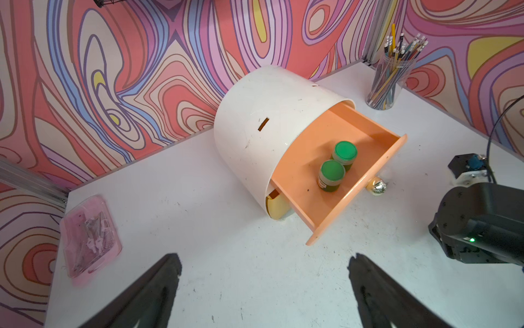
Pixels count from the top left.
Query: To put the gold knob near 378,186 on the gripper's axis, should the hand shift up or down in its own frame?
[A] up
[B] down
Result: B
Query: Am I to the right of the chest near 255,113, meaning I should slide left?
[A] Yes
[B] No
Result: A
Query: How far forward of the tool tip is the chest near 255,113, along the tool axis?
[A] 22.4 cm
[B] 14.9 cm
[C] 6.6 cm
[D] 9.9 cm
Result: A
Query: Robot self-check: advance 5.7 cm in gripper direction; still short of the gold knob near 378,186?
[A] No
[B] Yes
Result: B
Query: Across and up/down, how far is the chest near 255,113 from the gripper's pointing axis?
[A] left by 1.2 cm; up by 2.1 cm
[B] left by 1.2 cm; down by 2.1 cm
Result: A
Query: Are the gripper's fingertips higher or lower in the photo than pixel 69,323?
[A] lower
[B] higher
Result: B
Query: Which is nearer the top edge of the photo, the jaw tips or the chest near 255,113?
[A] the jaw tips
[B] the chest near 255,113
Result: B
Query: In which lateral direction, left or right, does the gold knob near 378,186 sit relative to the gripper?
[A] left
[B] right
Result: B
